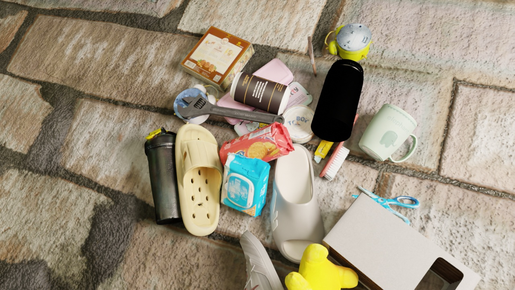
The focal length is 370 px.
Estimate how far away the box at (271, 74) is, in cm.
90.8
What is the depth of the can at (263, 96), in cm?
85.7
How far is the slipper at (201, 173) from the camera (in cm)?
82.3
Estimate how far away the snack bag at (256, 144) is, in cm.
82.7
